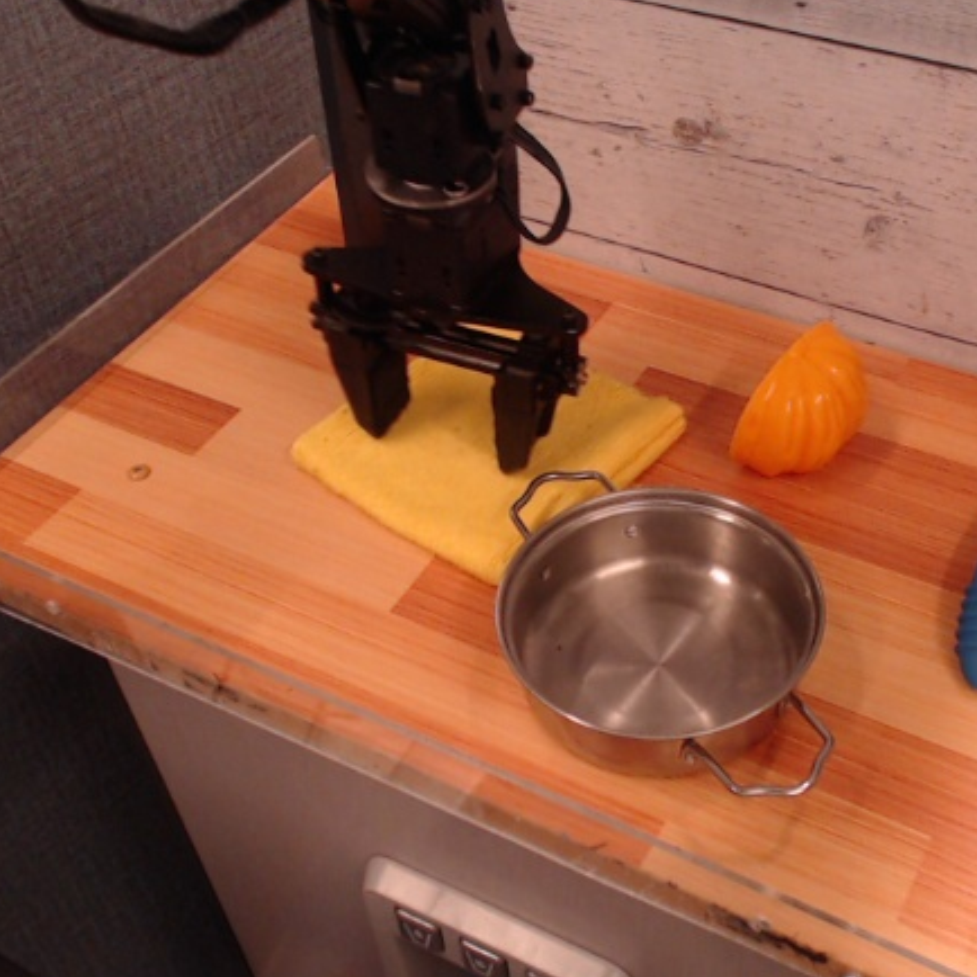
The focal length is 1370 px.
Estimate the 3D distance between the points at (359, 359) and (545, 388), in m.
0.068
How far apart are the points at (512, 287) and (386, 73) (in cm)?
8.6
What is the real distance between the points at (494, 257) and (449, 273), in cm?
2.4
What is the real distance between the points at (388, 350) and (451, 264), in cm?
7.0
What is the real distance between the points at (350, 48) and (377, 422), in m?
0.145
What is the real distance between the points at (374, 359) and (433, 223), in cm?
7.3
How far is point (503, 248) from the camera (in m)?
0.464
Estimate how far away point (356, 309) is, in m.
0.472
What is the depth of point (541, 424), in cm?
49.8
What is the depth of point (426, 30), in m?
0.421
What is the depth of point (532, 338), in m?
0.457
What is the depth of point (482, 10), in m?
0.384
